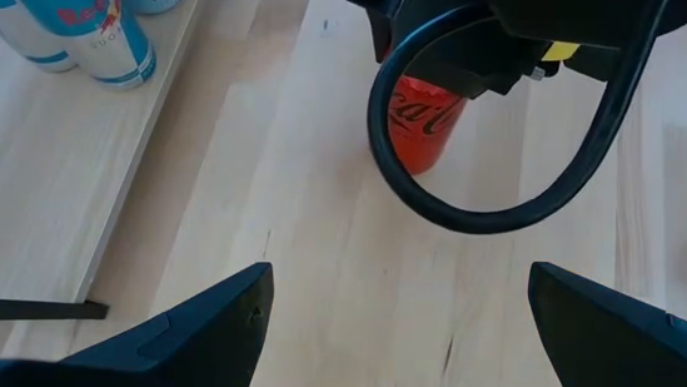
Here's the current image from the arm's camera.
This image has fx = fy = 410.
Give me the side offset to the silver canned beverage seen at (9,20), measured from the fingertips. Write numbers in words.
Left ten inches
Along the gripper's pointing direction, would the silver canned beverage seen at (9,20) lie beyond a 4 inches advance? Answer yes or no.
Yes
